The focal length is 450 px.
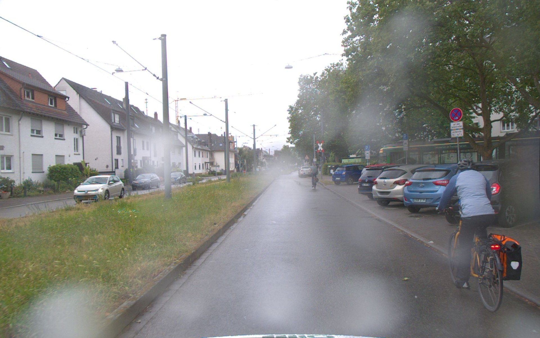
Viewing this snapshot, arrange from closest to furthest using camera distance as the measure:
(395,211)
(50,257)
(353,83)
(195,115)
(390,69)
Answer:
(50,257)
(395,211)
(390,69)
(353,83)
(195,115)

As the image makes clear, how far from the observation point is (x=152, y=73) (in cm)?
1981

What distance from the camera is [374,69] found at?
2818 cm

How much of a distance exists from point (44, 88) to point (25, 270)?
41.2 m

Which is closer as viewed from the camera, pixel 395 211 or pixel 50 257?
pixel 50 257

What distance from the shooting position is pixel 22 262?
620 centimetres

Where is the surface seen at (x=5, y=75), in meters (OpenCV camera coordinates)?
(-22.41, -7.21, 37.80)

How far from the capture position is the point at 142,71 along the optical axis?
1983cm

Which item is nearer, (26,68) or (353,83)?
(353,83)

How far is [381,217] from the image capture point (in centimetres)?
1426

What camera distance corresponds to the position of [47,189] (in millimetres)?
34981

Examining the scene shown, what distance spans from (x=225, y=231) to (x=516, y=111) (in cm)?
2531

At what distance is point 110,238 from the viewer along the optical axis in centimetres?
833

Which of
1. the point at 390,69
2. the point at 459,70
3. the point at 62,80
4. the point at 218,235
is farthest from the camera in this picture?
the point at 62,80

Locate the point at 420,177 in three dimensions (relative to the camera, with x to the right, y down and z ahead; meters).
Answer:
(4.62, 0.34, 14.36)

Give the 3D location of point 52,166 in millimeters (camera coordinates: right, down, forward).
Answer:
(-20059, -10, 40961)

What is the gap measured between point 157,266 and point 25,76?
146 feet

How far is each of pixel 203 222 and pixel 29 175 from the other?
31.9 meters

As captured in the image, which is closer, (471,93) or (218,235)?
(218,235)

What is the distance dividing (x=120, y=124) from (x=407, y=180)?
51255 millimetres

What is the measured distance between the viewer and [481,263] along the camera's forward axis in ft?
17.5

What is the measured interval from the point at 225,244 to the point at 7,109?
3227 cm

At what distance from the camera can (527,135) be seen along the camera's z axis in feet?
117
